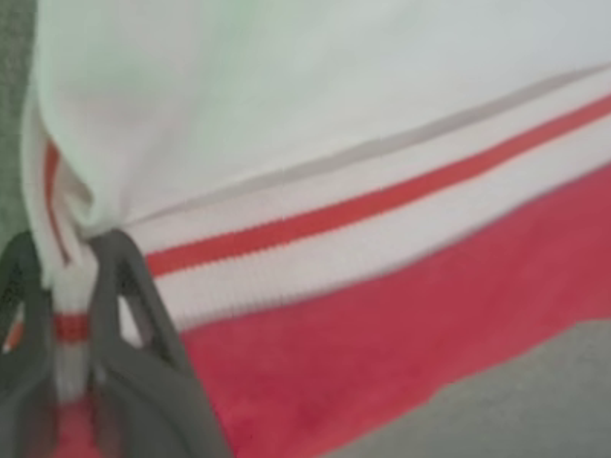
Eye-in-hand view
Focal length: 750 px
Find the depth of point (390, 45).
4.5 inches
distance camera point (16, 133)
3.9 inches
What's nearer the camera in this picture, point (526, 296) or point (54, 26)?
Point (54, 26)
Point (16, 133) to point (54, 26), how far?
0.8 inches
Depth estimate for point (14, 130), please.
3.9 inches
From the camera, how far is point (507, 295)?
6.2 inches
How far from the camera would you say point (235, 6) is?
3.9 inches
